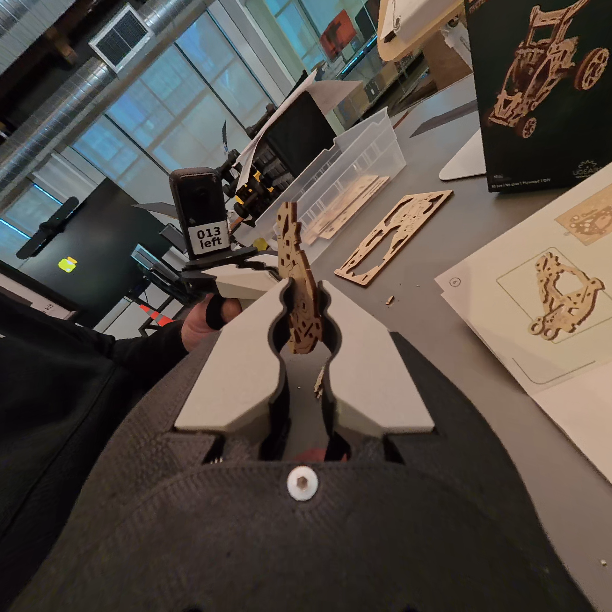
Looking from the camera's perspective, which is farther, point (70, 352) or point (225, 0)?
point (225, 0)

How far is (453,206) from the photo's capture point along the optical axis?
30.8cm

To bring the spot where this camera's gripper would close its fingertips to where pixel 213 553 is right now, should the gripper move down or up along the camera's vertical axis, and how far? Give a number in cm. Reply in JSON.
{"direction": "down", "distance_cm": 5.4}

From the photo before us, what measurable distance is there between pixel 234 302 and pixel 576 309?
8.44 inches

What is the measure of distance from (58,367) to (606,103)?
1.568 ft

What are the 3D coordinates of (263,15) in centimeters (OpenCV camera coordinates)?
(-66.0, -450.0, 398.1)

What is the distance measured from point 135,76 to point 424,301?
546.7 centimetres

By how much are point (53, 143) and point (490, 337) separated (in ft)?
16.574

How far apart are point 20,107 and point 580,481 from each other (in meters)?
5.173

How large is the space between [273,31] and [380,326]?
19.491 ft

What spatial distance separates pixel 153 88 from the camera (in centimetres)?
391.1

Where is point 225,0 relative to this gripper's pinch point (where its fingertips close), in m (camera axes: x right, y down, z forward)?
(-1.169, -4.444, 3.591)

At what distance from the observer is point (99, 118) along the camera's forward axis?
3.769 meters

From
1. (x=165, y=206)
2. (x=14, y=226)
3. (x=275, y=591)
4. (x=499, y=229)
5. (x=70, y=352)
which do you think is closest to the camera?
(x=275, y=591)

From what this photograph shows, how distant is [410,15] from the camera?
0.260 m

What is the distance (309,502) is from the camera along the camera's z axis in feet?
0.155

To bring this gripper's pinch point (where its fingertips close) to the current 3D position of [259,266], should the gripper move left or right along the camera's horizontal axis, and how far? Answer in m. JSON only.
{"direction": "left", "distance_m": 0.039}

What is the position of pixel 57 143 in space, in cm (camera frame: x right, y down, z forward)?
(-323.4, -211.3, 334.7)

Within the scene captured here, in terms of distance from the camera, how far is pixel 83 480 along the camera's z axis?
18.8cm

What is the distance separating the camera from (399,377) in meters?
0.077

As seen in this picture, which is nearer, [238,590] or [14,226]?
[238,590]

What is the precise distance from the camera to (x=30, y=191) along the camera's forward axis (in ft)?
11.855

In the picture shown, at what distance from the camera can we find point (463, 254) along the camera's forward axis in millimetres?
250

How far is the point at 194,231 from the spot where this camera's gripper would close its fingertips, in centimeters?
16.1

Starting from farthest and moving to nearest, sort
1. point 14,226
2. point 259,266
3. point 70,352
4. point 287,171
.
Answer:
point 14,226 → point 287,171 → point 70,352 → point 259,266

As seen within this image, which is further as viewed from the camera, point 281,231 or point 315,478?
point 281,231

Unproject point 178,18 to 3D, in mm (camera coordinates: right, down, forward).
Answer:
(-1688, -3814, 3412)
